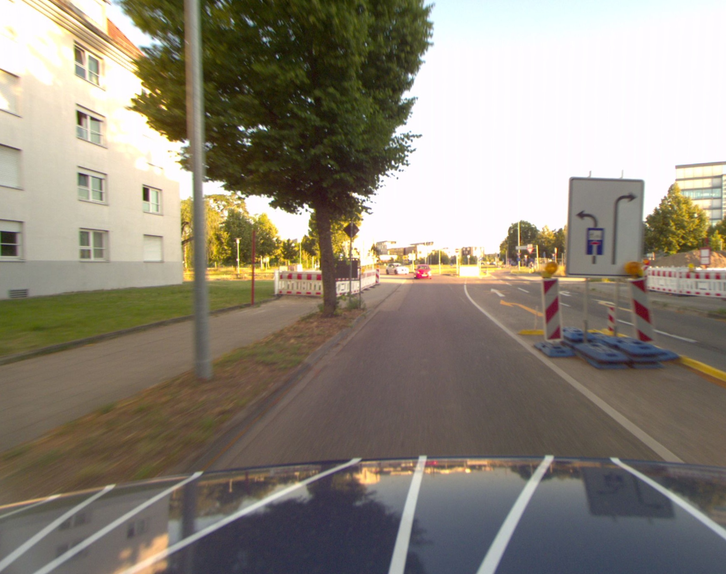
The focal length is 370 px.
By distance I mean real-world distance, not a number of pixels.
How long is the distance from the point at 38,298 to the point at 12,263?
1615 millimetres

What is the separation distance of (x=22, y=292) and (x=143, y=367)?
1327cm

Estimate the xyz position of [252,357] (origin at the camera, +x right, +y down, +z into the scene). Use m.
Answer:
(-1.81, 1.22, 7.01)

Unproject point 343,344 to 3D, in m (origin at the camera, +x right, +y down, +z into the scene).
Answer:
(-0.32, 1.23, 8.27)

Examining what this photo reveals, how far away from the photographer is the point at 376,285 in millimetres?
26489

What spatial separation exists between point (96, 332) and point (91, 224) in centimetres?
1233

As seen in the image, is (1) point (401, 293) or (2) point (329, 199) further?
(1) point (401, 293)

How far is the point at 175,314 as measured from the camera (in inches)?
469

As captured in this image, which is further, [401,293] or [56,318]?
[401,293]

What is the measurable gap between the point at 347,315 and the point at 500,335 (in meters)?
4.91

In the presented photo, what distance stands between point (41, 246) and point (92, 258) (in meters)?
2.47

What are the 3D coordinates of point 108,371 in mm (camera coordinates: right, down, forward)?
(-3696, 1246, 6416)

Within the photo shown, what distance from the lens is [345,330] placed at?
936 centimetres

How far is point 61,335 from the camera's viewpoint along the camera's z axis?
8.84 m

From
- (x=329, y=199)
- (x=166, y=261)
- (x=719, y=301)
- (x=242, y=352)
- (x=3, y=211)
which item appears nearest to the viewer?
(x=242, y=352)

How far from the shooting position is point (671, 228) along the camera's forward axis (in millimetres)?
52473

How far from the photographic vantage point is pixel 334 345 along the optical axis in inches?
310

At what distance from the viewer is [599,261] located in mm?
5354

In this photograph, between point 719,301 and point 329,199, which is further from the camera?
point 719,301

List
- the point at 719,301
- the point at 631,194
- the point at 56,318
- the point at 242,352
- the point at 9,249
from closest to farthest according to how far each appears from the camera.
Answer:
1. the point at 631,194
2. the point at 242,352
3. the point at 56,318
4. the point at 719,301
5. the point at 9,249

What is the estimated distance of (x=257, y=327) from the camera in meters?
10.2

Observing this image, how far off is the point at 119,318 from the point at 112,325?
1.17 m

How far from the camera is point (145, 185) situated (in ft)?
73.0
